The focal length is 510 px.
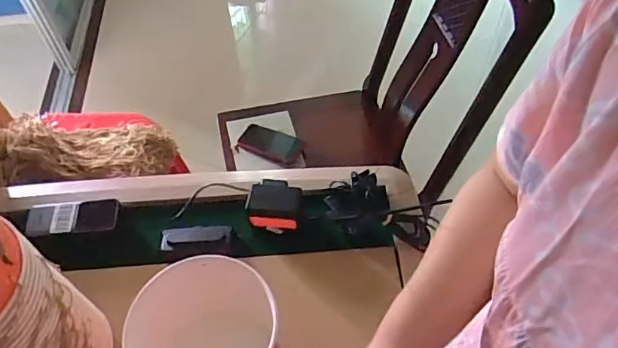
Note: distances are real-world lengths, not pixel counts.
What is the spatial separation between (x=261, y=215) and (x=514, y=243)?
42.4 centimetres

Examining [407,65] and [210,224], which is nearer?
[210,224]

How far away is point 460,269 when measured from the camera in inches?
16.59

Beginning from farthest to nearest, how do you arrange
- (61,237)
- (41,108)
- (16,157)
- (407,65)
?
(41,108) → (407,65) → (16,157) → (61,237)

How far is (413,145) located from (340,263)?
0.503m

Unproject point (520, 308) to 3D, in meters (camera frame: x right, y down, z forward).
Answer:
(0.146, 0.093, 0.352)

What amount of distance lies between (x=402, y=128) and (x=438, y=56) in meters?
0.203

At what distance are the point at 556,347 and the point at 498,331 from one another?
0.068 m

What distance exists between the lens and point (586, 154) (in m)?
0.305

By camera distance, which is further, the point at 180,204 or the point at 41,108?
the point at 41,108

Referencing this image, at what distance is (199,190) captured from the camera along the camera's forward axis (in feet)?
2.579

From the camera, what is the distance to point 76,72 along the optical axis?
2.050 metres

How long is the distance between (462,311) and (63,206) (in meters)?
0.589

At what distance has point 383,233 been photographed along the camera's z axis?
734 mm

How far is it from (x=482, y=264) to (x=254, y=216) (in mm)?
382

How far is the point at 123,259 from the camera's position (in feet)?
2.397

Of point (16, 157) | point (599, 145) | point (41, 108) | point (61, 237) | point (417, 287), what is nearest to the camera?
point (599, 145)

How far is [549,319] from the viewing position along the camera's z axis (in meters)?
0.330

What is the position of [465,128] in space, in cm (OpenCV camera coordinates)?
(29.1, -8.5, 95.2)

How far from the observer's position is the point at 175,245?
73.0 cm

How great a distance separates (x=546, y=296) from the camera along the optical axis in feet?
1.088

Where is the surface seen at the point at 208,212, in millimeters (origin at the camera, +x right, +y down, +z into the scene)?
(-152, 58, 773)

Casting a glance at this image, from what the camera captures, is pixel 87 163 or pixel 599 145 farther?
pixel 87 163
